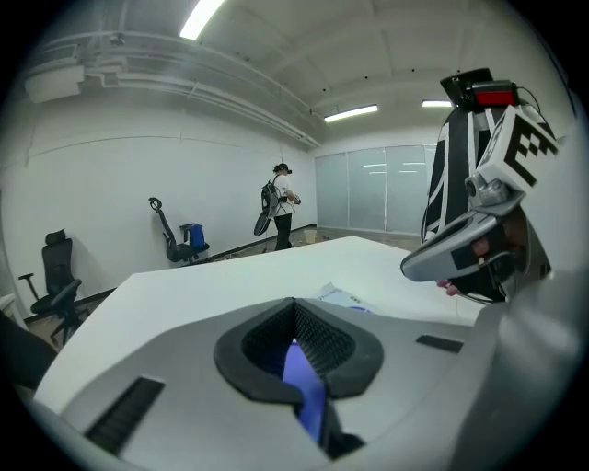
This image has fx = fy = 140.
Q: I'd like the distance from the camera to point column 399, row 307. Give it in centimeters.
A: 18.4
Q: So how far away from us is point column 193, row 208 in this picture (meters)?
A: 1.928
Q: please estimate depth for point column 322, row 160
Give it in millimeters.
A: 4180
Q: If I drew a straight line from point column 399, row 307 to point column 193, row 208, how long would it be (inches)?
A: 100.0
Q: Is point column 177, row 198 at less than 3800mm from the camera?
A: Yes.
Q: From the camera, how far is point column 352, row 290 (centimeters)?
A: 25.1
